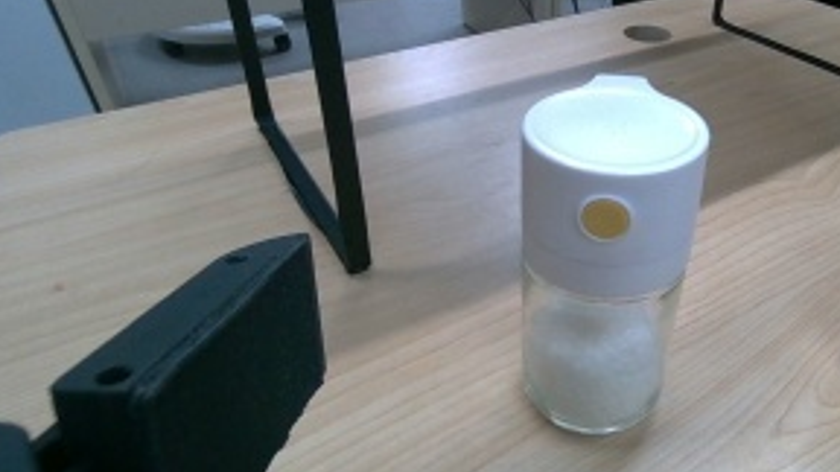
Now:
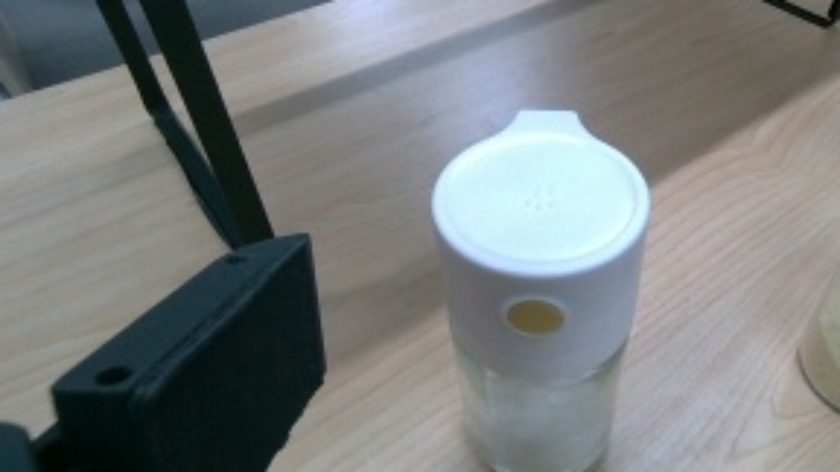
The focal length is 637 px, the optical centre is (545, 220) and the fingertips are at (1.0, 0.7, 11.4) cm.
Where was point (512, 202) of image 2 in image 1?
[591, 125]
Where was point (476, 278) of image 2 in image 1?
[557, 177]
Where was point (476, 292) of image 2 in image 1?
[555, 193]
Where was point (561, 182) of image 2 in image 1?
[634, 116]
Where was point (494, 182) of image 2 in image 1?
[577, 114]
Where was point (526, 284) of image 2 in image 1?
[600, 182]
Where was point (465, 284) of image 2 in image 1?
[545, 186]
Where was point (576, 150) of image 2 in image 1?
[646, 99]
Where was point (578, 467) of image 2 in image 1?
[628, 421]
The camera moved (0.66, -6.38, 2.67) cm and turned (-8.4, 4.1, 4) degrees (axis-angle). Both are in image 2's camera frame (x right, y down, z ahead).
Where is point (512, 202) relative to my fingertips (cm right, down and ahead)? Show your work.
Match in image 1: (591, 125)
Lens distortion: small
With the camera's turn undone = (591, 125) rotated by (8.4, -4.1, -4) degrees = (536, 26)
Parallax in y = 26 − 202 = -176 px
Pixels from centre = 26 − 220 = -194 px
Depth = (focal length × move down − pixels from centre × move ahead) / parallax = (637 × (-6.38) − (-194) × 2.67) / (-176) = (-4064.06 − (-517.98)) / (-176) = -3546.08 / (-176) = 20.1 cm
Right of the camera = (x − centre x) × depth / focal length = (512 − 545) × 20.1 / 637 = -1.0 cm
Down from the camera = (y − centre y) × depth / focal length = (202 − 220) × 20.1 / 637 = -0.6 cm
From the fingertips = (right, down, depth) − fingertips = (-1.0, -0.6, 20.1) − (1.0, 0.7, 11.4) = (-2.0, -1.3, 8.7) cm
Between the fingers? no
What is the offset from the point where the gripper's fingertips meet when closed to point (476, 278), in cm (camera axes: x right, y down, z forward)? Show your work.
Match in image 1: (557, 177)
Lens distortion: small
With the camera's turn undone = (557, 177) rotated by (8.4, -4.1, -4) degrees = (505, 82)
Parallax in y = 82 − 278 = -196 px
Pixels from centre = 82 − 220 = -138 px
Depth = (focal length × move down − pixels from centre × move ahead) / parallax = (637 × (-6.38) − (-138) × 2.67) / (-196) = (-4064.06 − (-368.46)) / (-196) = -3695.6 / (-196) = 18.9 cm
Right of the camera = (x − centre x) × depth / focal length = (476 − 545) × 18.9 / 637 = -2.0 cm
Down from the camera = (y − centre y) × depth / focal length = (278 − 220) × 18.9 / 637 = 1.7 cm
From the fingertips = (right, down, depth) − fingertips = (-2.0, 1.7, 18.9) − (1.0, 0.7, 11.4) = (-3.0, 1.0, 7.5) cm
Between the fingers? no
